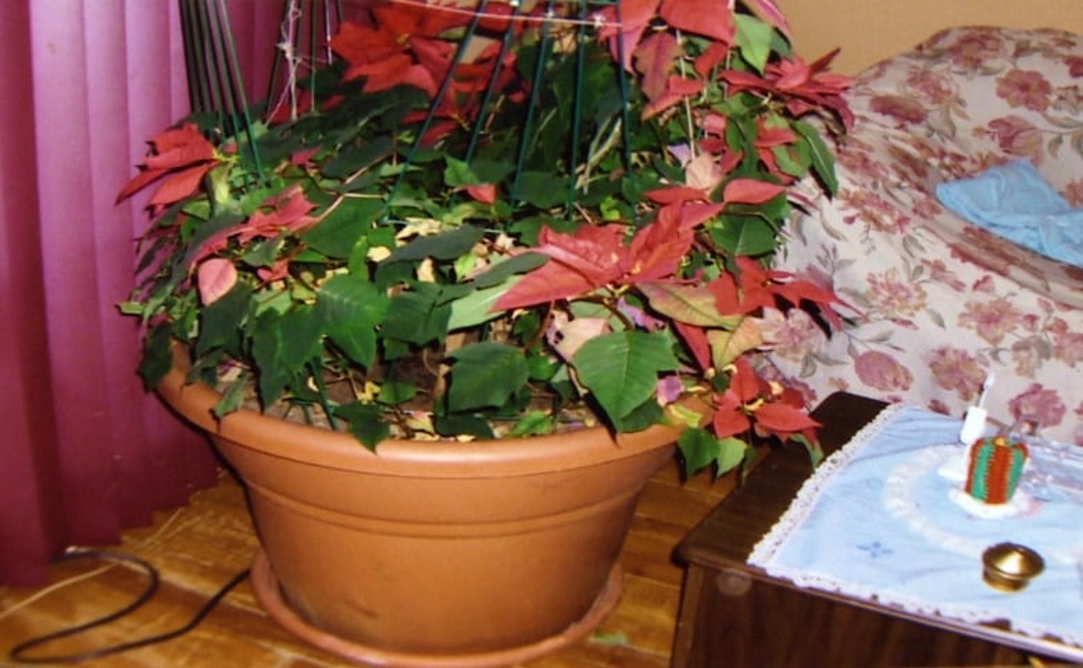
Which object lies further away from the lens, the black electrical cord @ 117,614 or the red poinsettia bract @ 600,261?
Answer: the black electrical cord
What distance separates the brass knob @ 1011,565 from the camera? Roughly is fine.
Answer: 1.4 m
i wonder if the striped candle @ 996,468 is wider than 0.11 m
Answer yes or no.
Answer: no
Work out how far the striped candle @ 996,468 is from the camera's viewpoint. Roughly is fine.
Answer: 1.5 m
